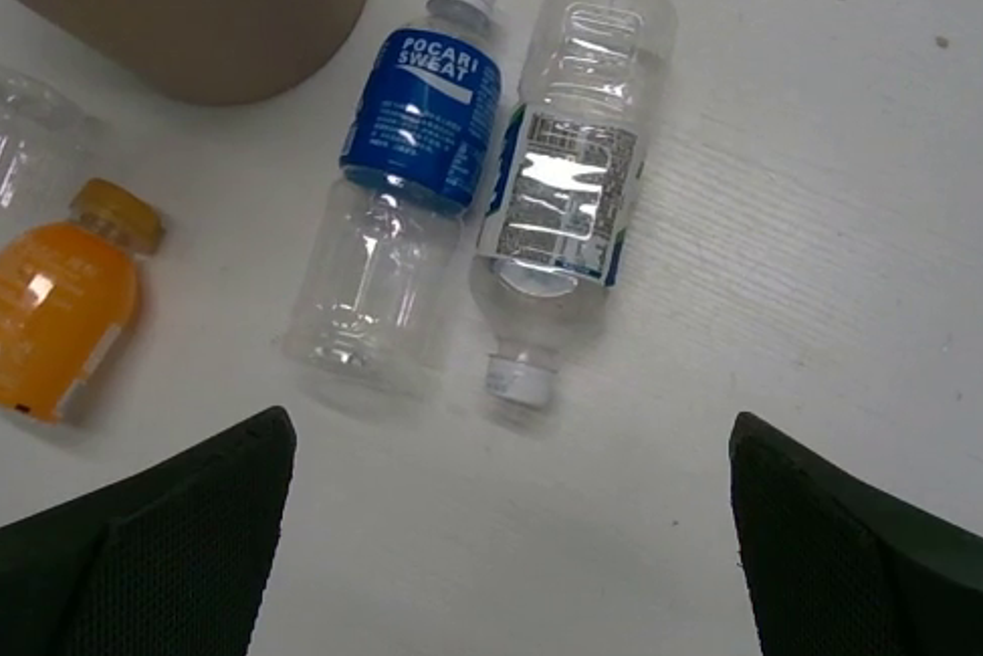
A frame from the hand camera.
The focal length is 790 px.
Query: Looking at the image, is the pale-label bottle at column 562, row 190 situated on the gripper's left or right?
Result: right
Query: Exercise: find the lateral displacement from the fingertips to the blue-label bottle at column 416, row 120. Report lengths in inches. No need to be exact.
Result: left 2
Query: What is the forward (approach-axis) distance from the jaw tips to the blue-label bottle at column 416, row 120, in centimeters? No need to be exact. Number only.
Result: 22
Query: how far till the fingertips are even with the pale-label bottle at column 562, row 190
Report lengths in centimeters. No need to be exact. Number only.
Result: 19
